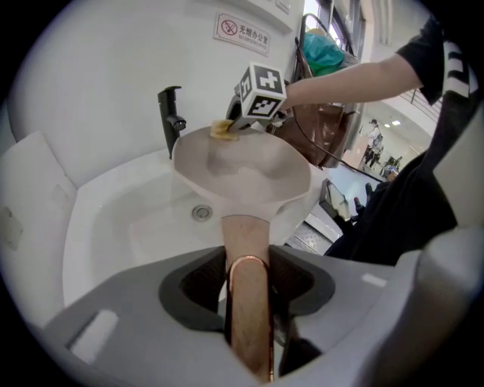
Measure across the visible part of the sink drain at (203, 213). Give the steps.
True span ≈ 6.1 cm
Edges: (191, 213), (212, 213)
Span in the image = 212 - 191 = 21 px
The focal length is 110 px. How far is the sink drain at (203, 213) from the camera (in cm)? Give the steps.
Distance from the camera = focal length * true span / span in the image = 110 * 6.1 / 21 = 32.0 cm
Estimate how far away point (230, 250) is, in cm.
9.0
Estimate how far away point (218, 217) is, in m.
0.32
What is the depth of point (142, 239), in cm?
23.2
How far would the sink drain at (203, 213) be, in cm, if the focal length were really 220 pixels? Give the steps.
Distance from the camera = focal length * true span / span in the image = 220 * 6.1 / 21 = 63.9 cm
